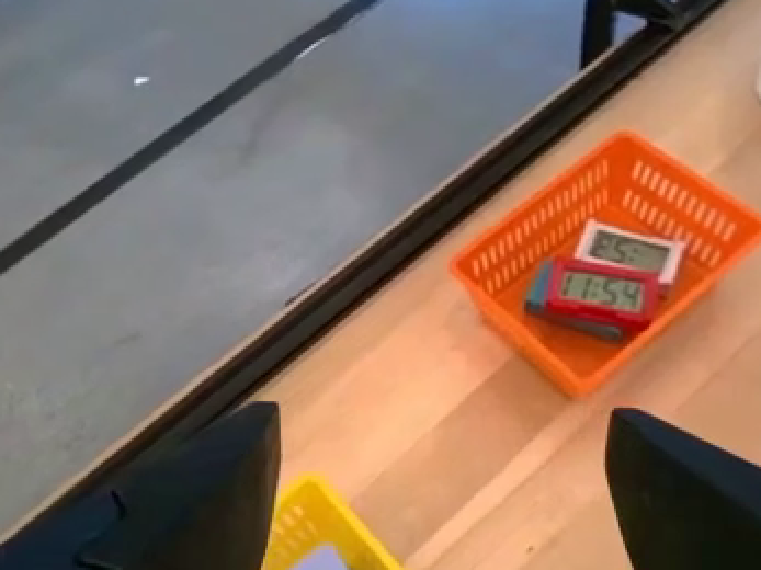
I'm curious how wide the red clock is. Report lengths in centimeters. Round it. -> 4cm
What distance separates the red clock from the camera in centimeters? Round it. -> 42cm
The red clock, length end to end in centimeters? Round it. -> 6cm
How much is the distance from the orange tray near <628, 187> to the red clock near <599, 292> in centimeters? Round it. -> 9cm
